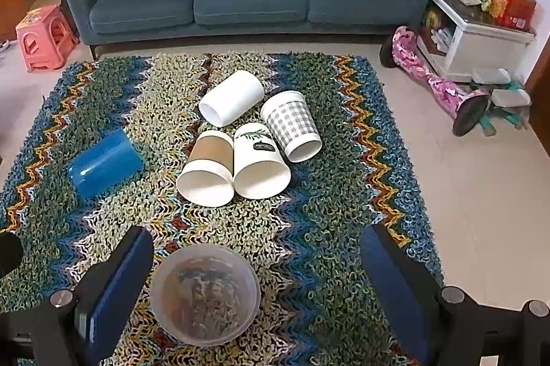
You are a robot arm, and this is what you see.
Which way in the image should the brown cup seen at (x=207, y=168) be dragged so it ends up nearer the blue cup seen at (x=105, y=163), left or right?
left

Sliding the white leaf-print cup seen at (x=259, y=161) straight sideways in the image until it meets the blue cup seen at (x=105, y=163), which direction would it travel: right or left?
left

